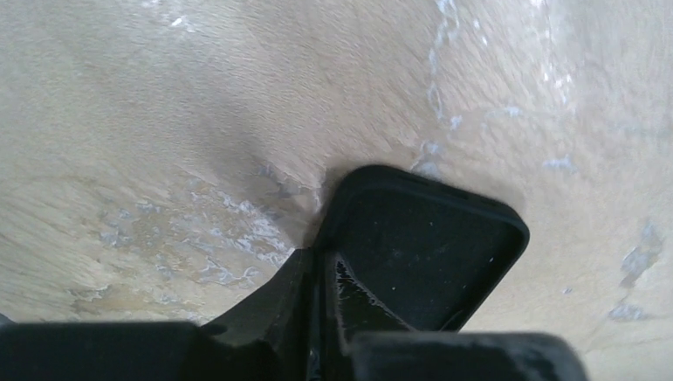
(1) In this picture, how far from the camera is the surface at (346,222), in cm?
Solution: 13.9 cm.
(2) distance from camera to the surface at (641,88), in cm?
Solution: 11.8 cm.
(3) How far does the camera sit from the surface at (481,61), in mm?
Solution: 112 mm.
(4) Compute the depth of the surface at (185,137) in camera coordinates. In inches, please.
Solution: 4.9 in.
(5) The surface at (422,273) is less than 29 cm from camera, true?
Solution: Yes.
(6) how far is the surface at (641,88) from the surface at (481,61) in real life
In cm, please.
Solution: 5.5 cm.
